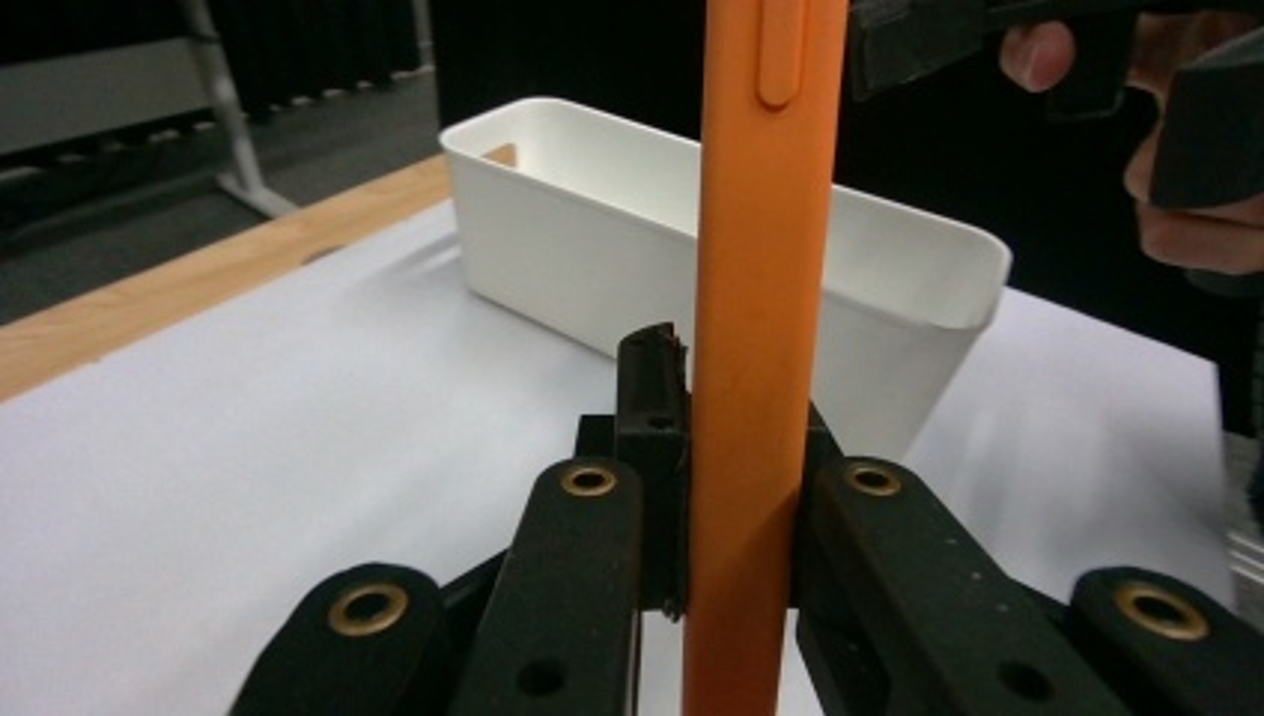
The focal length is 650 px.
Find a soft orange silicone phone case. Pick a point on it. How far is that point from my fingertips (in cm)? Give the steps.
Where the fingertips would meet: pixel (687, 402), depth ≈ 11.4 cm
Soft orange silicone phone case: pixel (773, 37), depth ≈ 6.3 cm
Ahead = object depth - fingertip depth = 6.3 - 11.4 = -5.1 cm
Right of the fingertips ≈ 0.4 cm
Down from the fingertips ≈ -3.9 cm
Straight-line distance = √(ahead² + right² + down²) = √((-5.1)² + 0.4² + (-3.9)²) = 6.4 cm
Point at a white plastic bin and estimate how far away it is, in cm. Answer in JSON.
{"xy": [547, 246], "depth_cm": 33.0}
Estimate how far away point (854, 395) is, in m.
0.281
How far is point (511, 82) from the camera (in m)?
1.313
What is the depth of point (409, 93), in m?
2.418
